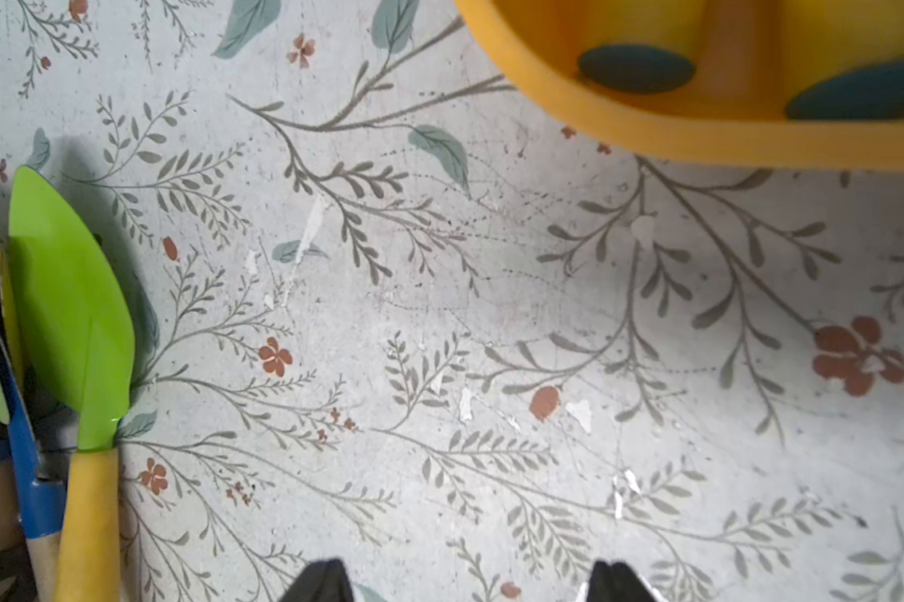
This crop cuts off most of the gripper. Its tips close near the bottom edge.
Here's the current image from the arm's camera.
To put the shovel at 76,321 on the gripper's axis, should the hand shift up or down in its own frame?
Down
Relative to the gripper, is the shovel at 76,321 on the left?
Yes
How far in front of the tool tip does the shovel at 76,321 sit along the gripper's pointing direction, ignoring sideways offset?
Around 131 mm
